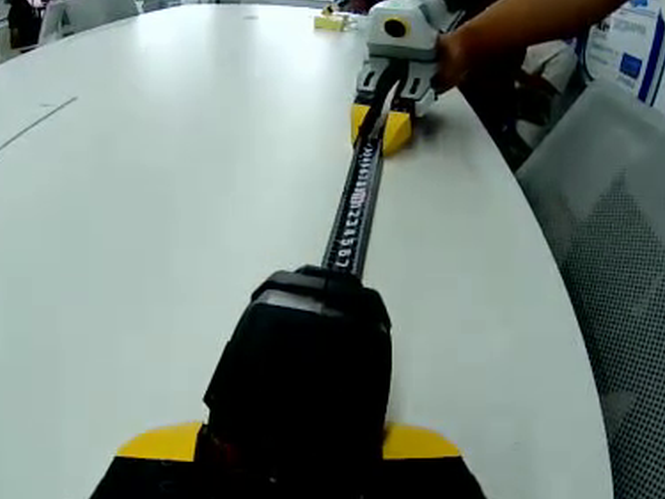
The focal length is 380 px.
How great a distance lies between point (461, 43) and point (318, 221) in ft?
1.068

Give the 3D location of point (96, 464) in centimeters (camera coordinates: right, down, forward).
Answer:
(-9.7, 9.1, 11.5)

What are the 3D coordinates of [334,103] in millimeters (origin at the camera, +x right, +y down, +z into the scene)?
(4, -184, 449)

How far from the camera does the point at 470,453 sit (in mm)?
149

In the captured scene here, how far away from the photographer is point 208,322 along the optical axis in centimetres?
18.3

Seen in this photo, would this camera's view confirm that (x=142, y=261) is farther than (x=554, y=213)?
No

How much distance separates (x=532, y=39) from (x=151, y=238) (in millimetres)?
479

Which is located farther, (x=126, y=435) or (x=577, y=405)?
(x=577, y=405)

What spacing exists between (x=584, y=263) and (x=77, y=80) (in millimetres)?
729

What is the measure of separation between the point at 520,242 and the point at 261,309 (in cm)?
26.3

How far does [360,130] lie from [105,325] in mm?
279

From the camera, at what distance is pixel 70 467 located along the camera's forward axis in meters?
0.109

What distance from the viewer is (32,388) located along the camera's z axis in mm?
130

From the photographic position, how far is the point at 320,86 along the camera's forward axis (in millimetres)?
507

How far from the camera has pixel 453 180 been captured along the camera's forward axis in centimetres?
34.1

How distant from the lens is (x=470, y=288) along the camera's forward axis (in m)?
0.233

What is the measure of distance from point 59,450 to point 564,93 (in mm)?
2423

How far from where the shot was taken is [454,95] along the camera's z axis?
1.964 feet

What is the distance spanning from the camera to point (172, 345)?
0.168 m

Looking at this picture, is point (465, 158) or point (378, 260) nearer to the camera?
point (378, 260)

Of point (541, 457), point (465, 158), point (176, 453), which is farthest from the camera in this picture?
point (465, 158)

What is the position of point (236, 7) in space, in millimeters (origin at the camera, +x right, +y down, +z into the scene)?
(-386, -1031, 1315)

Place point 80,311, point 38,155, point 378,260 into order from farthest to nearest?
point 38,155 → point 378,260 → point 80,311
